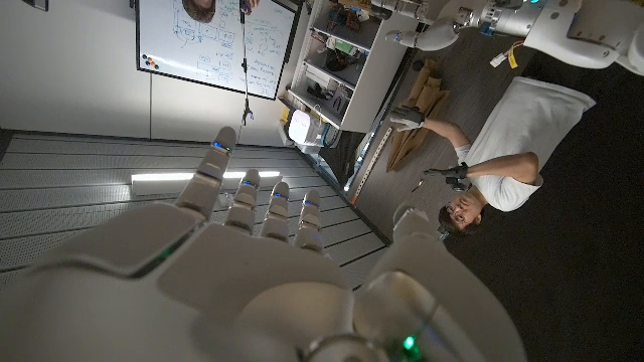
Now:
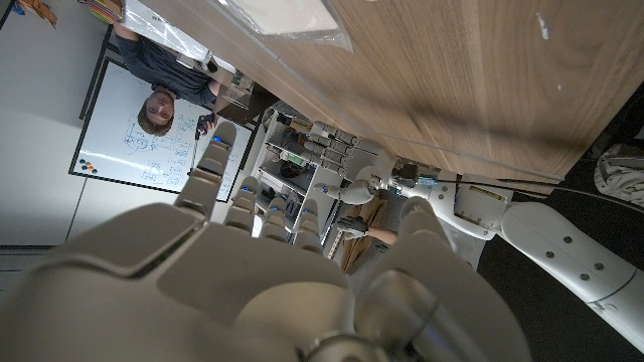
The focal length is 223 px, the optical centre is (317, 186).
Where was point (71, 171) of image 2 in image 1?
[138, 67]
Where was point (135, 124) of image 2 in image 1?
[180, 10]
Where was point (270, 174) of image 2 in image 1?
[316, 67]
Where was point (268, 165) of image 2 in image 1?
[313, 57]
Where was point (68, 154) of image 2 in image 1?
[131, 48]
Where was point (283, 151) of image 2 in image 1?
[329, 37]
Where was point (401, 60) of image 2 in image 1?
out of view
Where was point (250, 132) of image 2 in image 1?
[292, 14]
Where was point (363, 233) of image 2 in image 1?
[418, 124]
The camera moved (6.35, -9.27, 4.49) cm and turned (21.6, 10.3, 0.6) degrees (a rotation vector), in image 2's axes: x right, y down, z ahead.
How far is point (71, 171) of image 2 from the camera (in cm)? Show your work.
Same point in image 1: (138, 67)
Lens distortion: small, but non-square pixels can throw off triangulation
Estimated depth ~ 155.8 cm
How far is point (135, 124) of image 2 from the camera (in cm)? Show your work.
Same point in image 1: (180, 10)
Lens distortion: small, but non-square pixels can throw off triangulation
Estimated depth ~ 169.6 cm
